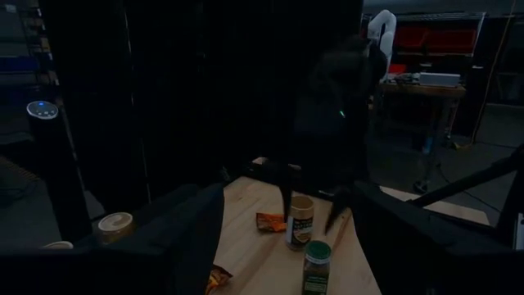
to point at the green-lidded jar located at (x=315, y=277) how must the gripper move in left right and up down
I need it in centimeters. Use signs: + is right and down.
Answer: [7.7, 30.2]
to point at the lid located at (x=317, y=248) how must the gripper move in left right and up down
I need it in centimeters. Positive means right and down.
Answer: [8.0, 25.8]
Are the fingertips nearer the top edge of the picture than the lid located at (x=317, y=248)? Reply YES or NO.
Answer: YES
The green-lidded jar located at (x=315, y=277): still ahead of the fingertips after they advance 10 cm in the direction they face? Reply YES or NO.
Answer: YES
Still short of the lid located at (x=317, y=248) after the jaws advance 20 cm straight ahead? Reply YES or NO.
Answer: YES
